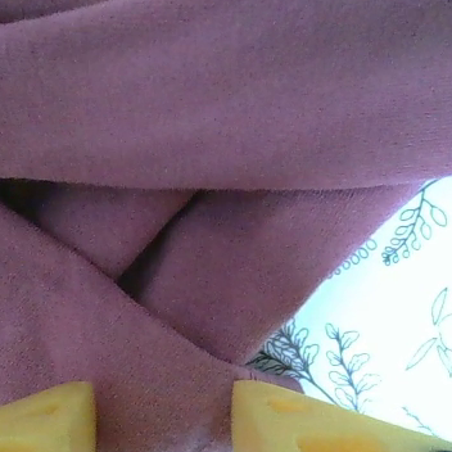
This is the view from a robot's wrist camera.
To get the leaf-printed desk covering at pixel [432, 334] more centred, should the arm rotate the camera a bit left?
No
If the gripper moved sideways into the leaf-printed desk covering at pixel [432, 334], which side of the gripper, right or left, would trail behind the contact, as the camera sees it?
Left
